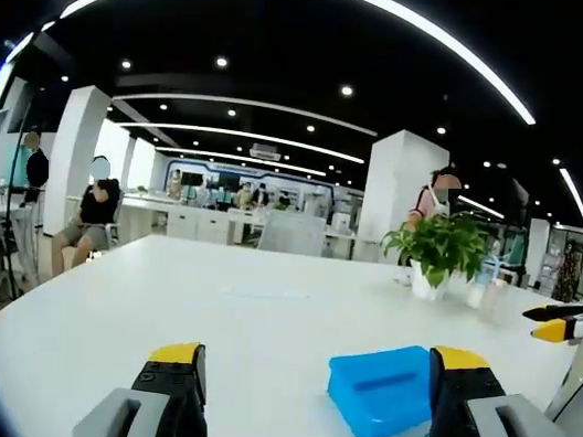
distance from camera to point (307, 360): 12.7 in.
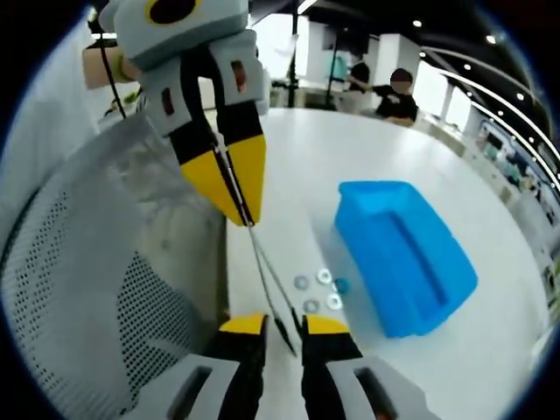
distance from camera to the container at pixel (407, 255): 7.4 in.
